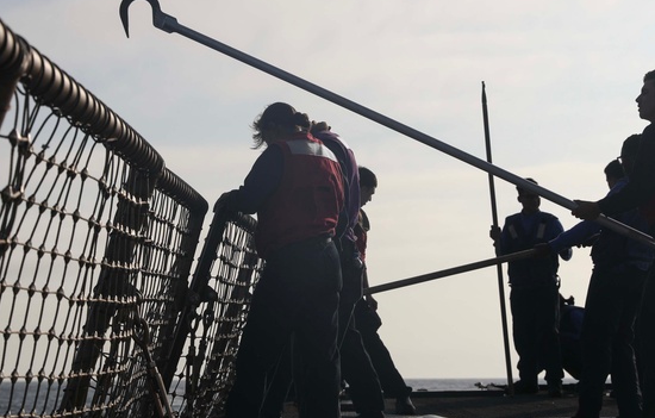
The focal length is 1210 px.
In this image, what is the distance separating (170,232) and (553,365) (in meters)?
6.87

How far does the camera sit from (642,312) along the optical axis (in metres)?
6.00

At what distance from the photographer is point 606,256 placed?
7.49 m

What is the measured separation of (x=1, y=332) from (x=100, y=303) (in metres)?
0.87

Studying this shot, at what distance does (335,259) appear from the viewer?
5.42m

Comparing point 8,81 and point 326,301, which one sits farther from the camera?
point 326,301

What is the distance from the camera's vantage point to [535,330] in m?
11.7

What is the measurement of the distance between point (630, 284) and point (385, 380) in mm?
2742

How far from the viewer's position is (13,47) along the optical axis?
2408mm

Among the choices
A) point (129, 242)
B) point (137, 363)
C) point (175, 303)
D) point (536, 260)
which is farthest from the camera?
point (536, 260)

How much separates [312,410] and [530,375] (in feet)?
22.8

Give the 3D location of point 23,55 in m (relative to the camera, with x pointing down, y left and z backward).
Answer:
(-0.32, 0.63, -2.47)

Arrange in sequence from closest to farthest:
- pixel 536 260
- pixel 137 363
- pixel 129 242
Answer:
pixel 129 242 < pixel 137 363 < pixel 536 260

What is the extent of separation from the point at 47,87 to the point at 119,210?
1.35m

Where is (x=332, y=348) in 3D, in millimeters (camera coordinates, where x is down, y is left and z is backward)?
(616, -23, -5387)

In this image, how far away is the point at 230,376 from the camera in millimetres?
8764

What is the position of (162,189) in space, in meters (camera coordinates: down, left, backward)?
(-0.08, 0.68, -4.97)

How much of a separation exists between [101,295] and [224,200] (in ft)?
5.10

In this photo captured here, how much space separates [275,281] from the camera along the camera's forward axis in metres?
5.31

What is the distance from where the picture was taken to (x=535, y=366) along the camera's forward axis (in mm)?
11673

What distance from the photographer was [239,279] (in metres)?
8.35

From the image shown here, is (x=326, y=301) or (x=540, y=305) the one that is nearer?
(x=326, y=301)

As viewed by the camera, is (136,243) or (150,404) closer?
(136,243)
